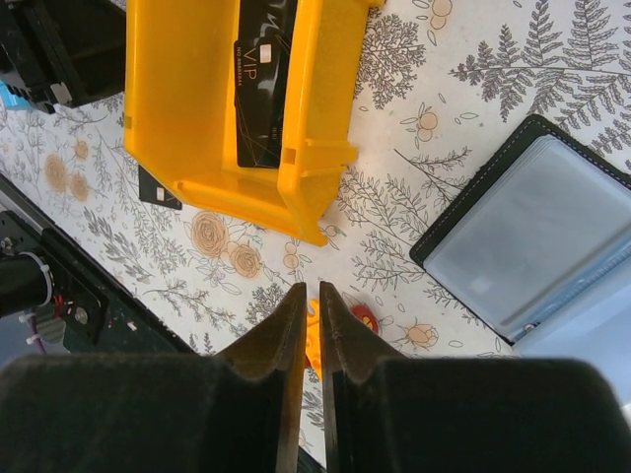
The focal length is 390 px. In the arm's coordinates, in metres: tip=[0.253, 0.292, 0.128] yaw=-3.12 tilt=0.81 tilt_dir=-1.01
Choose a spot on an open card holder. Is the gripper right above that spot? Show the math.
Open card holder: at (523, 246)
Going straight down, the gripper lands at: (398, 241)
Offset right in the image ≈ 0.070 m
Offset up in the image ≈ 0.006 m
Image right, in the arm's axes = (cos(yaw), sin(yaw)) = (cos(-3.12), sin(-3.12)) = (-1.000, -0.022)
Image up, in the arm's axes = (-sin(yaw), cos(yaw)) = (0.022, -1.000)
Move = offset right · image right + offset up · image up = 0.070 · (-1.000, -0.022) + 0.006 · (0.022, -1.000) = (-0.070, -0.008) m
New position = tip + move = (0.253, 0.292) + (-0.070, -0.008) = (0.183, 0.284) m
Length of the move = √((-0.070)² + (-0.008)²) = 0.070 m
Lined up (within 0.02 m)? 0.070 ≥ 0.02, so no
